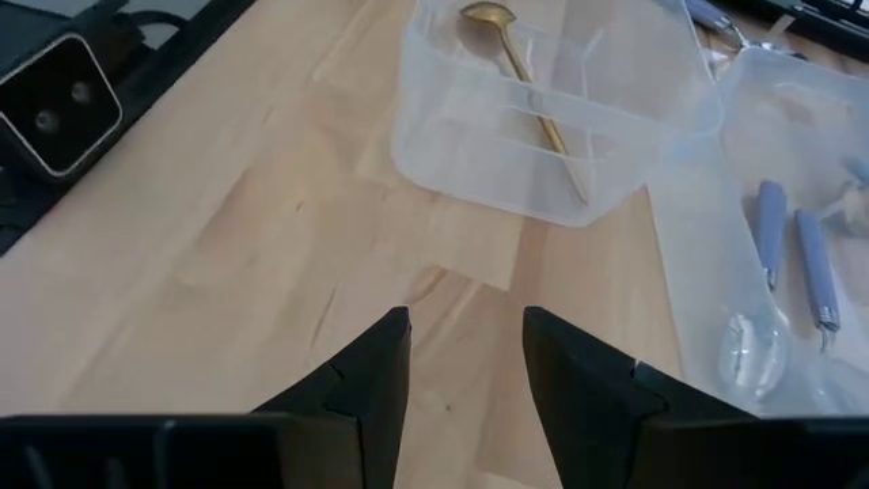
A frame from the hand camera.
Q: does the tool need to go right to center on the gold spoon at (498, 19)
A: yes
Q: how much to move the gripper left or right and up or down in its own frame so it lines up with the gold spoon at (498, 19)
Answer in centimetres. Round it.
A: Shift 4 cm to the right and 10 cm up.
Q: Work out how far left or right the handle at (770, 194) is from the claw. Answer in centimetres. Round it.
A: Close to 21 cm to the right.
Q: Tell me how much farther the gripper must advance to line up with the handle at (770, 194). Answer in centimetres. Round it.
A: 19 cm forward.
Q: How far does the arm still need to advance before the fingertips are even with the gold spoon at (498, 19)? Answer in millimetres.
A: About 249 mm.
